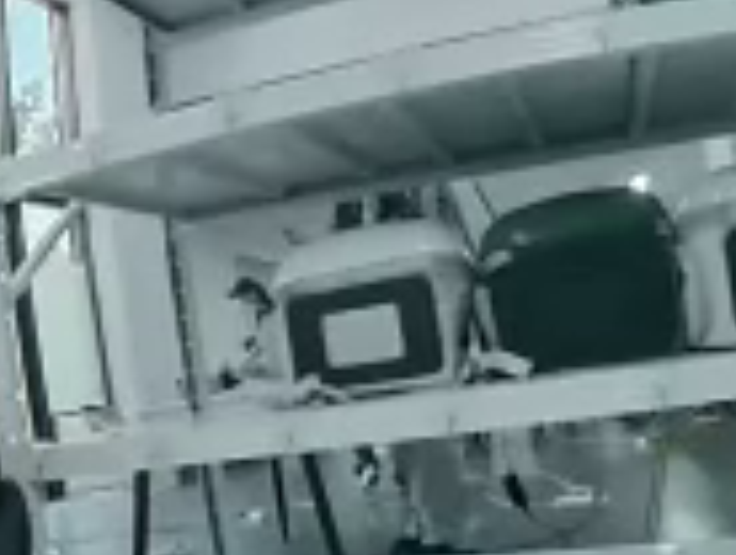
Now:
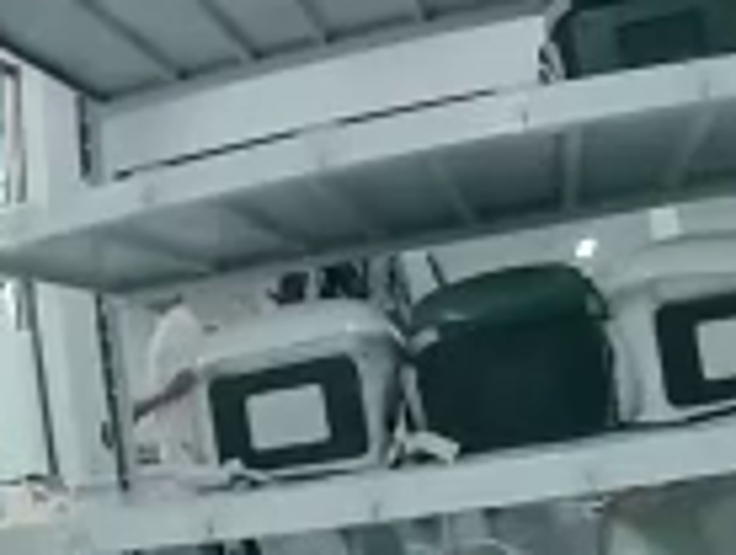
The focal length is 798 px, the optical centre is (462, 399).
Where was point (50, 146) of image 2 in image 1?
[111, 77]
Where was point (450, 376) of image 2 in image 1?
[522, 296]
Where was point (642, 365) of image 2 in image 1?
[712, 288]
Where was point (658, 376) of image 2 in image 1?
[728, 299]
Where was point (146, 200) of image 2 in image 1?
[219, 124]
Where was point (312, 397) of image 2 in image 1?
[386, 315]
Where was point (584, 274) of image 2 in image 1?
[652, 199]
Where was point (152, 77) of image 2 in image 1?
[218, 5]
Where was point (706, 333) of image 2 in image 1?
out of view
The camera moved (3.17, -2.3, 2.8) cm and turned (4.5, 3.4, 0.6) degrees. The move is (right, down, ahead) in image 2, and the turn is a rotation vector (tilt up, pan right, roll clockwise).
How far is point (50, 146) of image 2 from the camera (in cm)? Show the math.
Same point in image 1: (111, 77)
Lens distortion: too large to triangulate
Depth by eye ≈ 590.5 cm
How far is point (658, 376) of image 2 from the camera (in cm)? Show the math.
Same point in image 1: (728, 299)
Lens distortion: too large to triangulate
Depth by eye ≈ 104.2 cm
